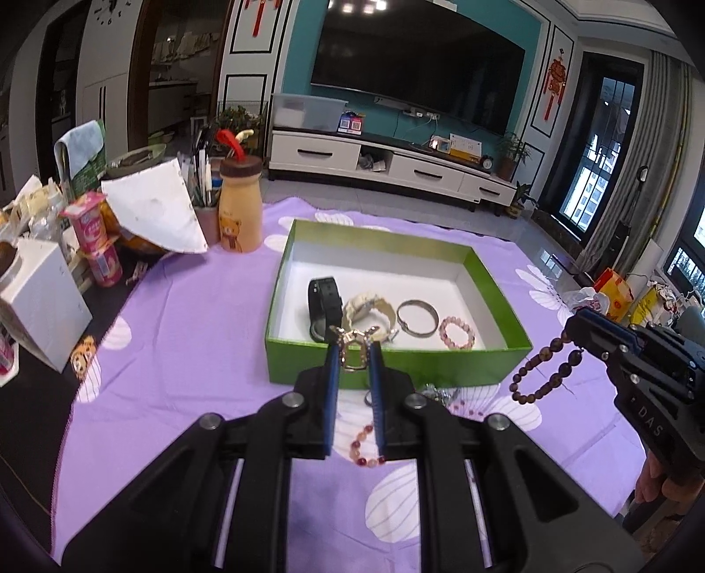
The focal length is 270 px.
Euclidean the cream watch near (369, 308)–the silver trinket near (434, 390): 5.0 in
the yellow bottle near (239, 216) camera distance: 14.2 in
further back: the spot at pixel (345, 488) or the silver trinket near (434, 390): the silver trinket near (434, 390)
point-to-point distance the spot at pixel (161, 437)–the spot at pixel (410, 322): 12.7 in
